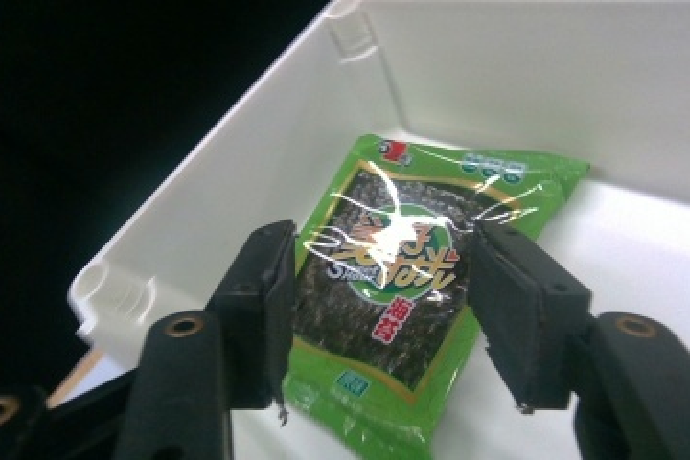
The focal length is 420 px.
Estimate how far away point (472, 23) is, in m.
0.17
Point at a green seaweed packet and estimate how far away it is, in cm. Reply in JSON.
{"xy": [399, 288], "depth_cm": 17.5}
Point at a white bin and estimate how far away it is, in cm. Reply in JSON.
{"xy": [229, 181], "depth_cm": 20.1}
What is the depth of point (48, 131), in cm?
81.0
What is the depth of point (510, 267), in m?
0.08
